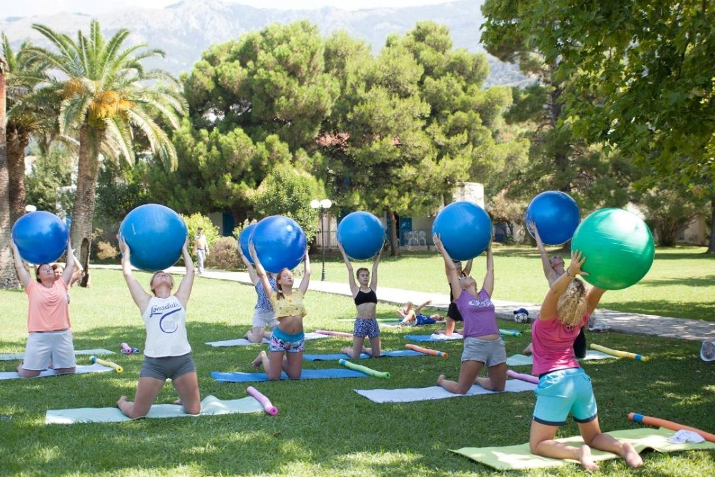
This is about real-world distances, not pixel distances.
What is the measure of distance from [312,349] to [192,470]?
5.87m

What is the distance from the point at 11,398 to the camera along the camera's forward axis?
764 cm

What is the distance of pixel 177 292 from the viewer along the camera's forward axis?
22.7ft

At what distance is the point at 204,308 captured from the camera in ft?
56.1

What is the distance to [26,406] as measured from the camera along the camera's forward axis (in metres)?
7.23

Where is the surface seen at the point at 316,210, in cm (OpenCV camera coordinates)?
(-197, -133, 3442)

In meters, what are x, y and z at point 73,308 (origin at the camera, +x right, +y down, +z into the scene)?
(-6.88, 1.70, 17.52)

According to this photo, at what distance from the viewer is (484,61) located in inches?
1613

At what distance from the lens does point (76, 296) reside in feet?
67.5

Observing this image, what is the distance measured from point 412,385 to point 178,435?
309cm

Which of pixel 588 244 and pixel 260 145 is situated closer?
pixel 588 244

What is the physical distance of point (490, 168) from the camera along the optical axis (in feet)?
130

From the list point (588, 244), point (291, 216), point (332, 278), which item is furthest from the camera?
point (291, 216)

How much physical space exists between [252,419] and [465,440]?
2.00 meters

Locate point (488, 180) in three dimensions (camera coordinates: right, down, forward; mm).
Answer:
(7386, -3264, 40861)

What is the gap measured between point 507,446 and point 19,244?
6.85 m

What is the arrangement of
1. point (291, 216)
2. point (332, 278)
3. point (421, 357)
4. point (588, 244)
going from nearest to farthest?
1. point (588, 244)
2. point (421, 357)
3. point (332, 278)
4. point (291, 216)

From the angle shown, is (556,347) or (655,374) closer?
(556,347)

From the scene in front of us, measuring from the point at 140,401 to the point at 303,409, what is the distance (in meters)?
1.55

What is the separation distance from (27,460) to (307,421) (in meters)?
2.36

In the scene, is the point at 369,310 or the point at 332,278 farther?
the point at 332,278

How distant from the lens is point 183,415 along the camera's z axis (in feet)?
22.4

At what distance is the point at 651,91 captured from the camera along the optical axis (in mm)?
7717
